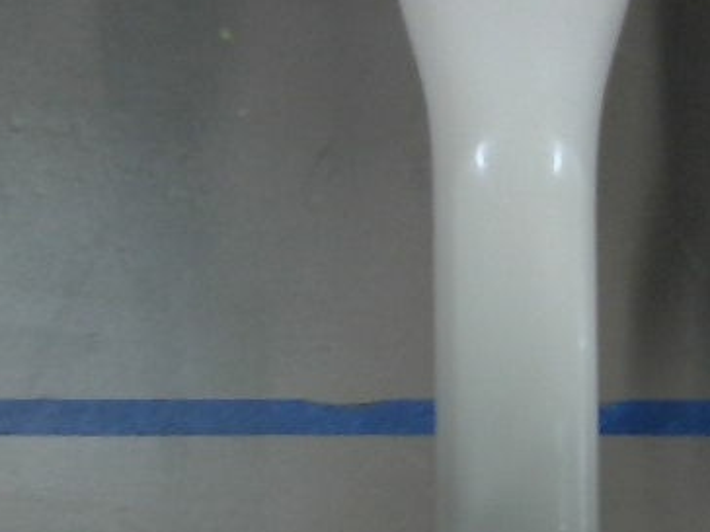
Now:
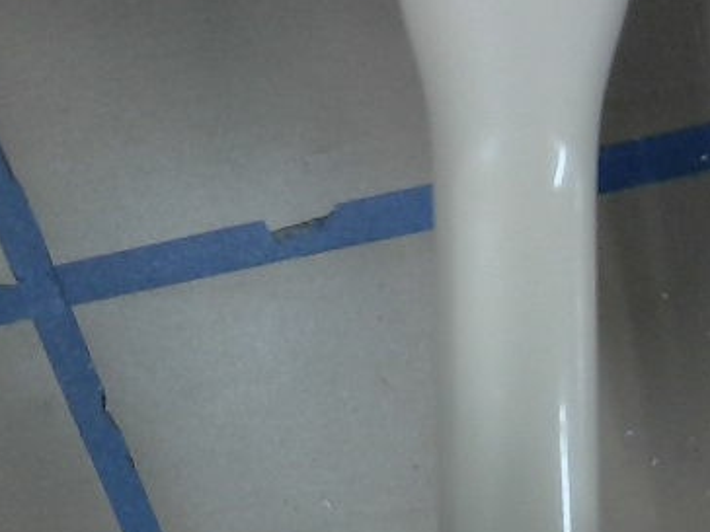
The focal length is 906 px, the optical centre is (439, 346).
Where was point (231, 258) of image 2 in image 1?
out of view
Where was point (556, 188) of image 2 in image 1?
moved
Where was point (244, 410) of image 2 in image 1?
out of view
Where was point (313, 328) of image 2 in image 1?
out of view
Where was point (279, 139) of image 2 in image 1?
out of view
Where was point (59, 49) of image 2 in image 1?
out of view
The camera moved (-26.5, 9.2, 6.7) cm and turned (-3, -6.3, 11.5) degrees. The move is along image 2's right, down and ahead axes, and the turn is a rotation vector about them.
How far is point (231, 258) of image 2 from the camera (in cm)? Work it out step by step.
Same point in image 1: out of view, so can't triangulate
Estimated depth ~ 20.1 cm
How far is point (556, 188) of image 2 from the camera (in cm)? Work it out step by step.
Same point in image 1: it moved, so can't triangulate
Estimated depth ~ 11.4 cm
